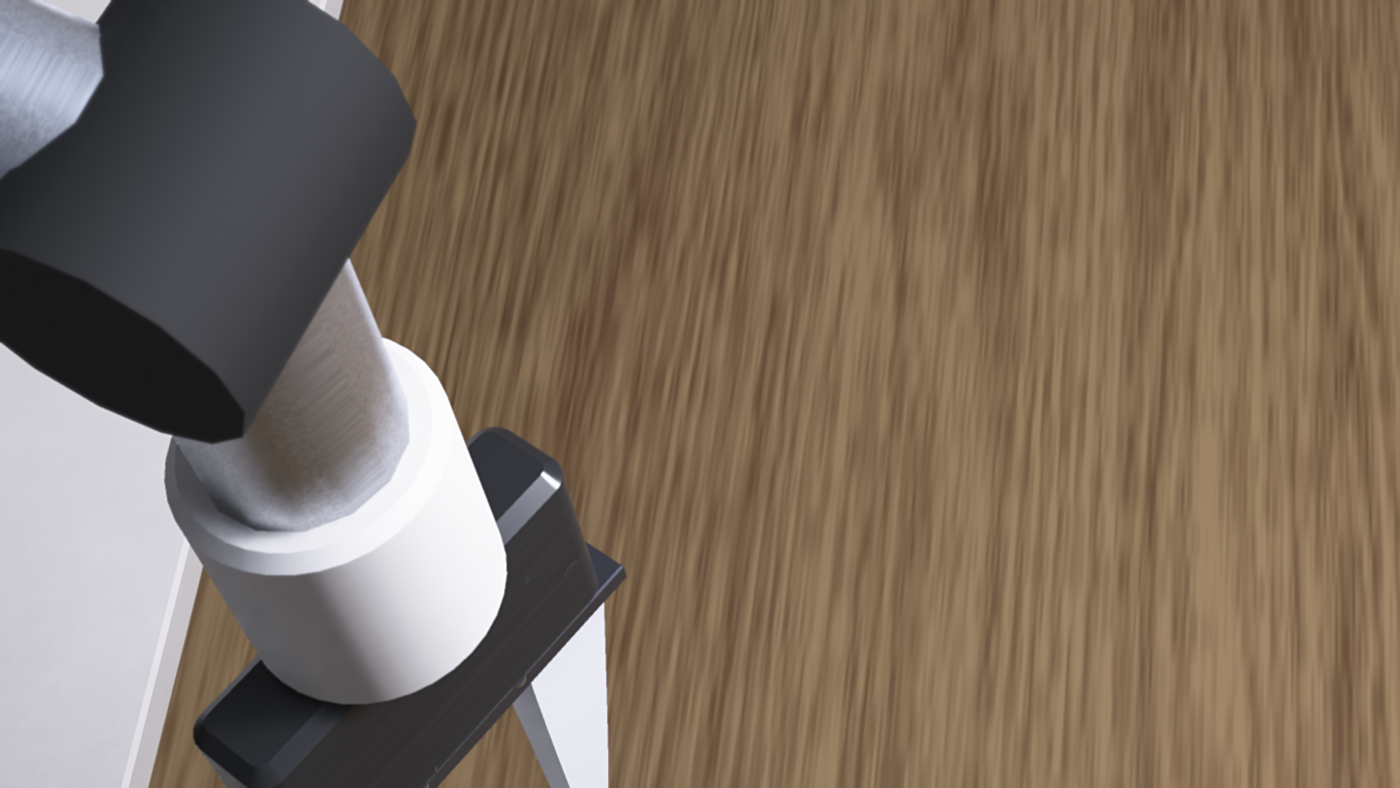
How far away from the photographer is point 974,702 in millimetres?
1382

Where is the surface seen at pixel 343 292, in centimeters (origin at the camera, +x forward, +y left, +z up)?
(36.2, 6.1, 1.7)

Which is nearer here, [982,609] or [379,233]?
[982,609]

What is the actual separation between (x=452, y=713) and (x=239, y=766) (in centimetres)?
5.8

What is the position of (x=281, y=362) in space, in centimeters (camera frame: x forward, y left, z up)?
(34.2, 6.8, 0.5)

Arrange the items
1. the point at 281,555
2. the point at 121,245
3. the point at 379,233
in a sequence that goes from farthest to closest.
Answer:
1. the point at 379,233
2. the point at 281,555
3. the point at 121,245

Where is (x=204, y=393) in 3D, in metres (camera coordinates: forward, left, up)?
(0.331, 0.078, 0.000)

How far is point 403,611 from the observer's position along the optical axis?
409mm

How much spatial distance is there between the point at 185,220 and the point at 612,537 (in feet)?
3.649

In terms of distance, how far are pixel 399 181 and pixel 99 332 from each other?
1226mm

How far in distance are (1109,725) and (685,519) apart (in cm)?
31.1

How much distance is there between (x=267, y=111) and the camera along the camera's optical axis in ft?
1.075

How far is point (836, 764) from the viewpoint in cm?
136.1

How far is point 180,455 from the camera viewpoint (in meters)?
0.405

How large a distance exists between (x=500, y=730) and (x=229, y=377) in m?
1.064

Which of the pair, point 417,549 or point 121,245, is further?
point 417,549

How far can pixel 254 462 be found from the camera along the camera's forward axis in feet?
1.222

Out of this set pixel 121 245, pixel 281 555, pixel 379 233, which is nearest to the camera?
pixel 121 245

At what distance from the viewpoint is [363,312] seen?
0.375 meters

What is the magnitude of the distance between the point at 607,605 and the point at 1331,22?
2.392 ft

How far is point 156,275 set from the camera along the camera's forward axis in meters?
0.314

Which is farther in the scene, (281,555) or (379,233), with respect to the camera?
(379,233)

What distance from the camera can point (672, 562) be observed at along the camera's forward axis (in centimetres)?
141.7
